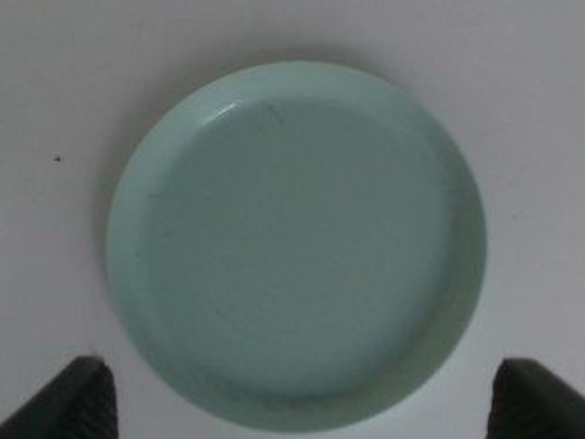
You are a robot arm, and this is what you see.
What's the pale mint green bowl's width, in centimetres? No need to be exact. Leave out the unit.
18
